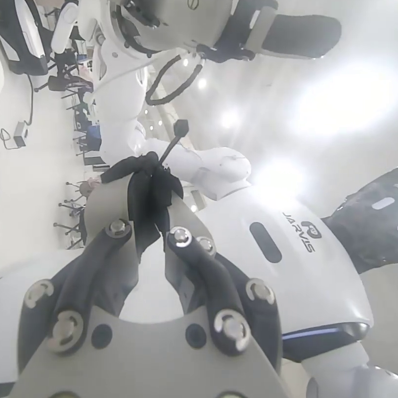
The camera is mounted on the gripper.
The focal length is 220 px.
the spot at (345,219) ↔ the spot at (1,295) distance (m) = 0.66
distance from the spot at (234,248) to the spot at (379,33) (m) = 6.13
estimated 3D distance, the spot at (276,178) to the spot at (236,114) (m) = 2.34
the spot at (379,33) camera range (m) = 4.56
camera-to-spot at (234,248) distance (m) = 0.40
